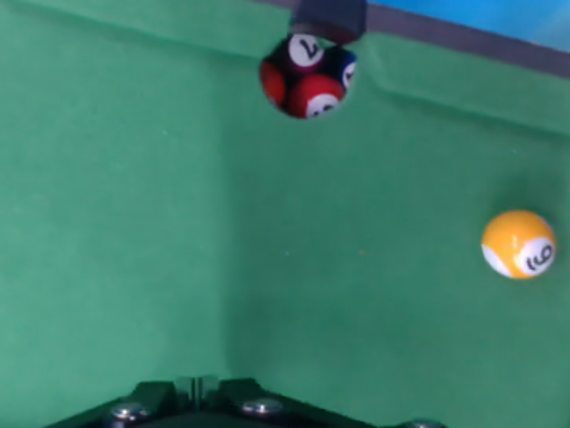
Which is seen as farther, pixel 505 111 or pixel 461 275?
pixel 461 275

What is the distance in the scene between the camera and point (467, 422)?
0.313m

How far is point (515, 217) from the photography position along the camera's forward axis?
277mm

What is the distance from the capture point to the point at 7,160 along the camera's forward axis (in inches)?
10.08

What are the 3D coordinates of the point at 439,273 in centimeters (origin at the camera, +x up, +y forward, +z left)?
(-2.3, 29.4, -6.1)

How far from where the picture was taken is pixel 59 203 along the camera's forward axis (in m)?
0.263

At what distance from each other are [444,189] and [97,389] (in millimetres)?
158

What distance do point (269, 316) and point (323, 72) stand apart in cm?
10.2

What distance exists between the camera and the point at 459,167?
285 millimetres

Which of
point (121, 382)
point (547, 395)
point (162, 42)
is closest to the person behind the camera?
point (162, 42)

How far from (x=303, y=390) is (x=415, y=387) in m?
0.047

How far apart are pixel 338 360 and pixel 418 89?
11.3 centimetres

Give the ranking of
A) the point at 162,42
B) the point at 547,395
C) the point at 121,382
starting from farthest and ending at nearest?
the point at 547,395 > the point at 121,382 > the point at 162,42

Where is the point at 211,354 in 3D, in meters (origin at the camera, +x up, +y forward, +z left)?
(-0.056, 0.288, 0.030)

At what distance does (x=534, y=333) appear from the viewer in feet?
1.008

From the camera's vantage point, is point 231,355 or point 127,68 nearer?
point 127,68

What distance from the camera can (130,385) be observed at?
0.935ft

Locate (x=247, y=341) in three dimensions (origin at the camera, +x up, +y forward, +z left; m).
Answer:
(-0.051, 0.289, 0.015)

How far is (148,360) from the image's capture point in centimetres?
28.4

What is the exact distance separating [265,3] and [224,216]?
0.081 metres

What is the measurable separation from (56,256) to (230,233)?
0.068 meters

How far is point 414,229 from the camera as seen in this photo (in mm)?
288
